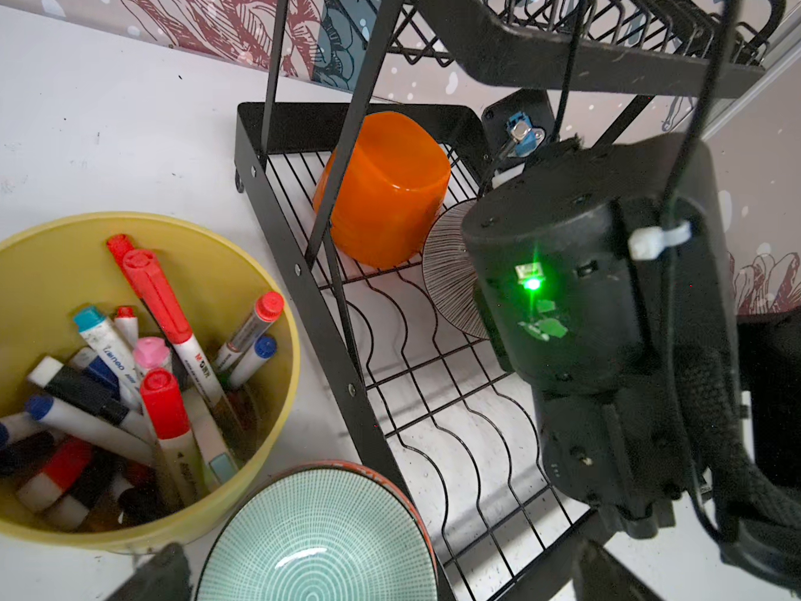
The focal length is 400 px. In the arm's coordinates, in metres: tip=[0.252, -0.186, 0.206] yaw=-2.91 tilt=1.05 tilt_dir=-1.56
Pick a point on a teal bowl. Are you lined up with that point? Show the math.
Teal bowl: at (311, 593)
Spot straight below the gripper: (277, 578)
Offset right in the picture ≈ 0.021 m
Offset up in the picture ≈ -0.007 m
Picture right, in the arm's axes = (cos(yaw), sin(yaw)) = (cos(-2.91), sin(-2.91)) = (-0.973, -0.230)
Picture up, in the arm's axes = (-sin(yaw), cos(yaw)) = (0.230, -0.973)
Move = offset right × picture right + offset up × picture up = 0.021 × (-0.973, -0.230) + (-0.007) × (0.230, -0.973) = (-0.022, 0.002) m
New position = tip + move = (0.252, -0.186) + (-0.022, 0.002) = (0.230, -0.184) m
Length of the move = √((-0.022)² + 0.002²) = 0.022 m
Lined up (within 0.02 m)? 0.022 ≥ 0.02, so no
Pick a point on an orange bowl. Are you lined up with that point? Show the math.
Orange bowl: at (382, 184)
Spot straight below the gripper: (277, 578)
Offset right in the picture ≈ 0.043 m
Offset up in the picture ≈ 0.250 m
Picture right, in the arm's axes = (cos(yaw), sin(yaw)) = (cos(-2.91), sin(-2.91)) = (-0.973, -0.230)
Picture up, in the arm's axes = (-sin(yaw), cos(yaw)) = (0.230, -0.973)
Move = offset right × picture right + offset up × picture up = 0.043 × (-0.973, -0.230) + 0.250 × (0.230, -0.973) = (0.016, -0.253) m
New position = tip + move = (0.252, -0.186) + (0.016, -0.253) = (0.268, -0.439) m
Length of the move = √(0.016² + (-0.253)²) = 0.254 m
Lined up (within 0.02 m)? 0.254 ≥ 0.02, so no
